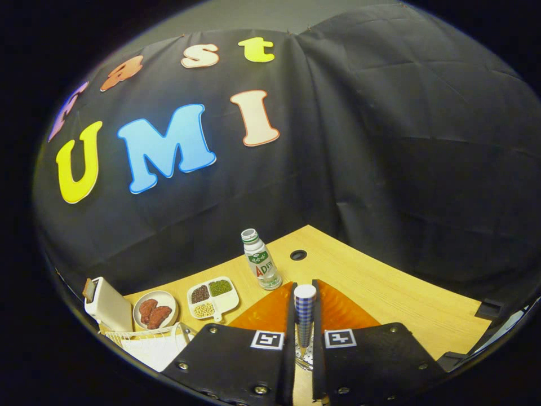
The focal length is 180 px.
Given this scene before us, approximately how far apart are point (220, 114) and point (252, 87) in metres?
0.224

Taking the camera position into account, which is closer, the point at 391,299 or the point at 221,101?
the point at 391,299

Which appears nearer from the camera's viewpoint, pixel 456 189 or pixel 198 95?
pixel 456 189

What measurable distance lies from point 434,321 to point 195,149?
0.909m

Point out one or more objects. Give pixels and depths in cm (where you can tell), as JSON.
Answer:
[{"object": "table", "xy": [392, 287], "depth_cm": 31.3}, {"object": "spoon", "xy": [305, 307]}, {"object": "orange plate", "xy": [344, 313]}, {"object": "bottle", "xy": [260, 259], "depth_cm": 38.4}]

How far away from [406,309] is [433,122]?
67.4 cm

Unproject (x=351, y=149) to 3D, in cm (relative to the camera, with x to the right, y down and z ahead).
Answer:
(35.2, -28.1, 74.0)

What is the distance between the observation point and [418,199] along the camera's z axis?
1.776 ft

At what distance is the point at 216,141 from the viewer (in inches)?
26.64

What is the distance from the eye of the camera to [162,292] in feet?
1.497

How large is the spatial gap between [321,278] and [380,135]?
64.5 centimetres

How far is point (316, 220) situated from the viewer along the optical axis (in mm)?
939

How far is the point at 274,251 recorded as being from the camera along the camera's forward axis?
24.06 inches

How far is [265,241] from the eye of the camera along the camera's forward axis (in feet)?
2.686

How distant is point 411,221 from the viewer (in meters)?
0.591

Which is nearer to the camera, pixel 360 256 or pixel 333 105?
pixel 360 256

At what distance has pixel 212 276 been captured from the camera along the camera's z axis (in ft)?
1.792

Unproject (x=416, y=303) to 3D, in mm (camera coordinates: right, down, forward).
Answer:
(292, 246, 238)
